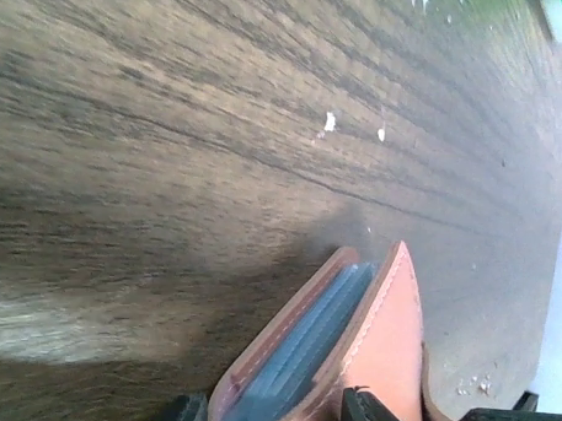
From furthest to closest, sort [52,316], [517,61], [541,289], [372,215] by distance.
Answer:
[541,289]
[517,61]
[372,215]
[52,316]

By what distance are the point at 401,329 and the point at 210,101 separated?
7.4 centimetres

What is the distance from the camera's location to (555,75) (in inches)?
17.68

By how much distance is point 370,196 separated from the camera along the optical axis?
154mm

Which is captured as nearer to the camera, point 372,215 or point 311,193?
point 311,193

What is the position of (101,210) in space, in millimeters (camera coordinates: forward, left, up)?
(75, 28, 0)

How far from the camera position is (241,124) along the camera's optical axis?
100mm

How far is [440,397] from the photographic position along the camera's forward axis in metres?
0.257

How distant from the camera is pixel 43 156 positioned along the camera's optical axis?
66mm

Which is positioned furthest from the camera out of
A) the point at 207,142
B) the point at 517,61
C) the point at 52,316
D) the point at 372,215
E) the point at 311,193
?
the point at 517,61

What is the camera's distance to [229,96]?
9.6cm

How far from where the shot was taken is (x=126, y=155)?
0.078 meters

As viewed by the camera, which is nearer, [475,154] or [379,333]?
[379,333]

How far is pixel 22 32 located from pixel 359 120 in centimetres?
9.8

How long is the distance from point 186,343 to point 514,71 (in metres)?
0.291

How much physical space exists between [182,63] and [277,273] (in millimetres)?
53

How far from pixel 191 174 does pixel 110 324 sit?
0.100ft

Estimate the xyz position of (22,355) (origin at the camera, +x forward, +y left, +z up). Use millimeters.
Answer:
(66, 37, -21)

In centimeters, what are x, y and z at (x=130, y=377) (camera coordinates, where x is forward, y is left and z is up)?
(8.2, 2.6, -2.9)

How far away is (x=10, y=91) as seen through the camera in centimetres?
6.2

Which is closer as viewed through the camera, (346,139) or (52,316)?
(52,316)

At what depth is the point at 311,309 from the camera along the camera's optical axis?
11.7 centimetres
